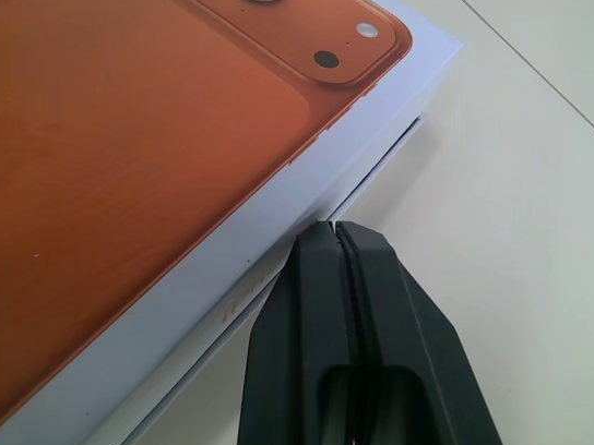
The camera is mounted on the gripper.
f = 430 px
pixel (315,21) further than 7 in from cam no
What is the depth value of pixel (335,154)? approx. 3.8 in
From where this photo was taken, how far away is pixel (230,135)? approx. 3.6 in
